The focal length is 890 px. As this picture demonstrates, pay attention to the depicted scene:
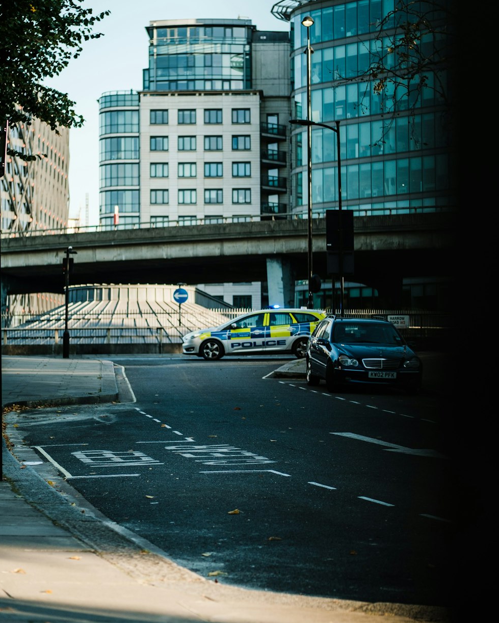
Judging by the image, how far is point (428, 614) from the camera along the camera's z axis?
359cm

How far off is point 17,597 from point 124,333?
132ft

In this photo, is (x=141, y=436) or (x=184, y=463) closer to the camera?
(x=184, y=463)

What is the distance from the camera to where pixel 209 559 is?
504 centimetres

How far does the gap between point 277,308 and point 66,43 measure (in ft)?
51.2

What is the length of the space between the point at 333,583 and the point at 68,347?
31.7 m

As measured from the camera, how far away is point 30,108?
1915cm

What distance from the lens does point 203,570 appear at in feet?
15.5

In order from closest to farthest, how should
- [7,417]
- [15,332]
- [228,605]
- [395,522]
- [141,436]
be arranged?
[228,605], [395,522], [141,436], [7,417], [15,332]

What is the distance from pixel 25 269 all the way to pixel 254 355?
31538 millimetres

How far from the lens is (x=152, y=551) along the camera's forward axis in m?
5.10

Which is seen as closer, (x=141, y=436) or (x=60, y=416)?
(x=141, y=436)

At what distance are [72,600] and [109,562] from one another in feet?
2.84

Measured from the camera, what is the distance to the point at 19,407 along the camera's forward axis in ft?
51.1

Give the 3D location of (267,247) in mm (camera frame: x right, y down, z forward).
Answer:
(1067, -3810, 53440)

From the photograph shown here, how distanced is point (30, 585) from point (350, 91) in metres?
67.9

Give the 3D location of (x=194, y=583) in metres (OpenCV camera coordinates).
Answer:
(-0.27, 1.33, 4.35)

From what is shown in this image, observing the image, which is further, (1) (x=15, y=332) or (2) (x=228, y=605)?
(1) (x=15, y=332)

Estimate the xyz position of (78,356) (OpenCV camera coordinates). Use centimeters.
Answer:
(-729, 191, 3804)

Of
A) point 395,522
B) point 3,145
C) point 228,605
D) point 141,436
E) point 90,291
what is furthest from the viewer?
point 90,291

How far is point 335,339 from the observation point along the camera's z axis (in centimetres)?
1956

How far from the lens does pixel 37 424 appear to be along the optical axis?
43.6 feet

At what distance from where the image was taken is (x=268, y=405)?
52.1ft
